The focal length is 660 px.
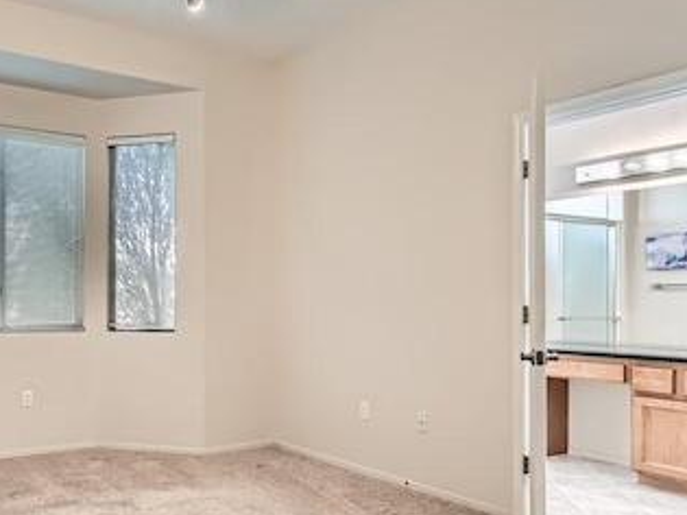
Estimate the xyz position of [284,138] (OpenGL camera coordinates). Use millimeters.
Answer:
(-468, 882, -4998)

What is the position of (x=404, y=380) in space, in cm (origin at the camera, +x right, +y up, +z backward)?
(33, -74, -403)

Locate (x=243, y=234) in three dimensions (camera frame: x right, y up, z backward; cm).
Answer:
(-76, 17, -487)

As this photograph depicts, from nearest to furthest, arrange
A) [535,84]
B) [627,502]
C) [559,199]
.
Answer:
[535,84] → [627,502] → [559,199]

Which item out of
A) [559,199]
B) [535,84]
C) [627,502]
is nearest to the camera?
[535,84]

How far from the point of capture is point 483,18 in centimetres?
376

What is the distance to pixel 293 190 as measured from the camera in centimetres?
488

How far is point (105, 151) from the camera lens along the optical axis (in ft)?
15.5

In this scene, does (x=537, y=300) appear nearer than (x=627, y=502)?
Yes

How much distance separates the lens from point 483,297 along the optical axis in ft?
12.1

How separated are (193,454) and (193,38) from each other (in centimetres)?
290

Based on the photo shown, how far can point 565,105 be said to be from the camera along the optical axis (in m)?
3.37

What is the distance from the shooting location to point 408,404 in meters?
4.00

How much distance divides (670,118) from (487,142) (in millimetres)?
1942

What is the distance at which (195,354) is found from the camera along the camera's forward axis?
457 centimetres

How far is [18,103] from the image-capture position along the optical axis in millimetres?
4338

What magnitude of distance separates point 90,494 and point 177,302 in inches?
61.9

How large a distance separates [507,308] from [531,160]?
93 centimetres

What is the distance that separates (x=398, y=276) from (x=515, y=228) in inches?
31.9

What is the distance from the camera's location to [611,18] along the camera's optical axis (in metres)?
3.26

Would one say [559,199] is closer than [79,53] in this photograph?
No

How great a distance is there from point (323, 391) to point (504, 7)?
2.52 m

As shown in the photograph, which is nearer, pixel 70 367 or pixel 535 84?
pixel 535 84
